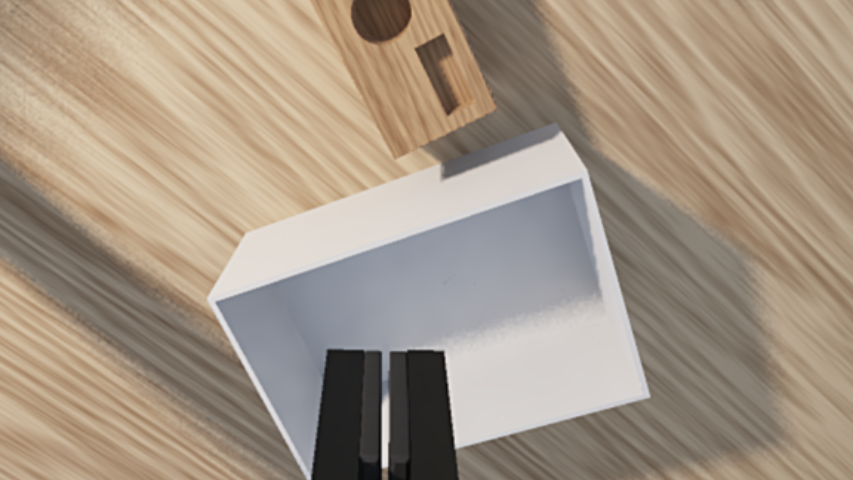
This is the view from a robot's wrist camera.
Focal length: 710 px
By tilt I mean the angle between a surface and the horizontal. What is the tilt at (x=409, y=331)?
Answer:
0 degrees.
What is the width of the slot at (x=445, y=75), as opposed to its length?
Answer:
1.6 centimetres.
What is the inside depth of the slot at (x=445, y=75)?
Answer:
1.0 centimetres.
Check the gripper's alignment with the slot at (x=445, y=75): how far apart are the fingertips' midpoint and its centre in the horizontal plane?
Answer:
1.7 centimetres.
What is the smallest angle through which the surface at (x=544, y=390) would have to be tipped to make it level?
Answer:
90 degrees.
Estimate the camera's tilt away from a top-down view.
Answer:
23 degrees.
